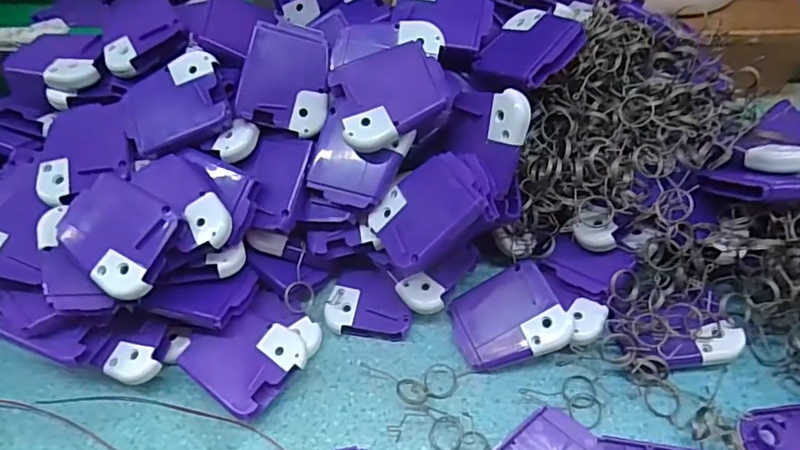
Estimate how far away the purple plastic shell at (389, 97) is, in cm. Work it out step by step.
Edges: (336, 112), (443, 71)
True size ≈ 6.4 cm
Size in pixels = √((443 − 336)² + (112 − 71)²) = 115 px
Focal length ≈ 530 px
Depth = focal length × true size / size in pixels = 530 × 6.4 / 115 = 29.5 cm
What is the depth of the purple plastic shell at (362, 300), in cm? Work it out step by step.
Edges: (323, 311), (411, 312)
True size ≈ 5.3 cm
Size in pixels = √((411 − 323)² + (312 − 311)²) = 88 px
Depth = focal length × true size / size in pixels = 530 × 5.3 / 88 = 31.9 cm
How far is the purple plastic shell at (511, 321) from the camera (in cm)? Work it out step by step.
Edges: (459, 351), (555, 296)
True size ≈ 6.3 cm
Size in pixels = √((555 − 459)² + (351 − 296)²) = 111 px
Depth = focal length × true size / size in pixels = 530 × 6.3 / 111 = 30.1 cm
